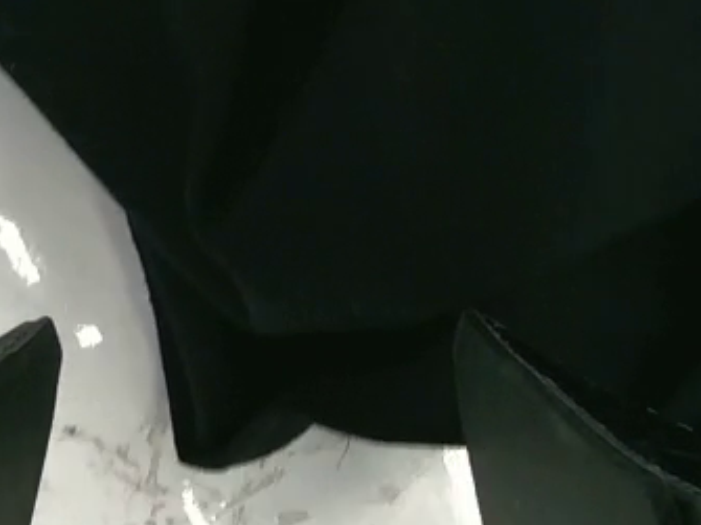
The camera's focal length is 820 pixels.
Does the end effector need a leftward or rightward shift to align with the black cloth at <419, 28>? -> Right.
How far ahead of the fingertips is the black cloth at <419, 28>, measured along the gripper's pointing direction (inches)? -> About 2.2 in.
